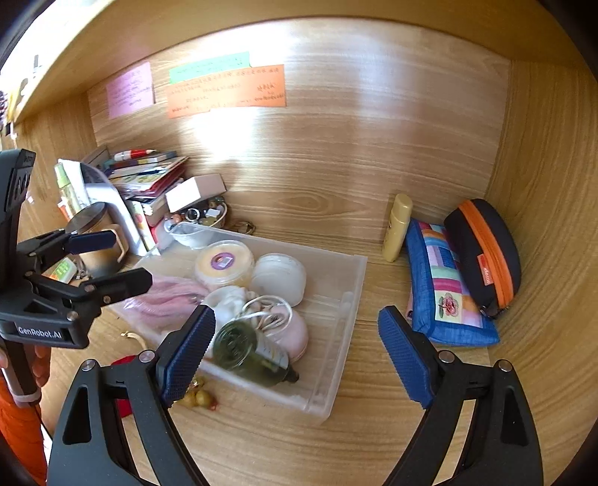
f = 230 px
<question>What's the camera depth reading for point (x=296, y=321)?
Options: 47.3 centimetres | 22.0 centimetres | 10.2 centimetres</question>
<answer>22.0 centimetres</answer>
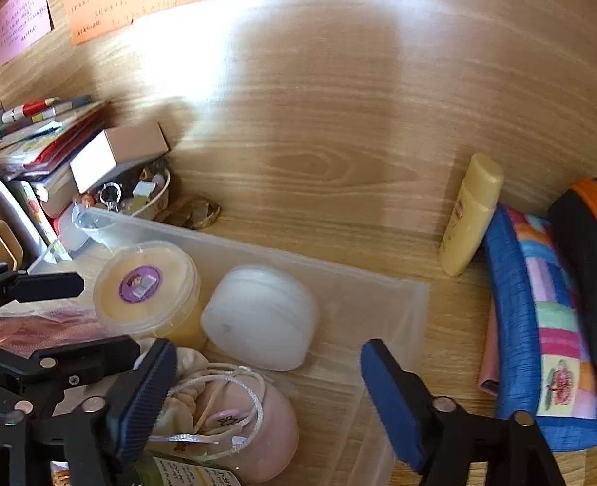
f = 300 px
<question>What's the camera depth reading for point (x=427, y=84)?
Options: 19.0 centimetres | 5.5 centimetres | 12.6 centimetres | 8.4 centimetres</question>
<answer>19.0 centimetres</answer>
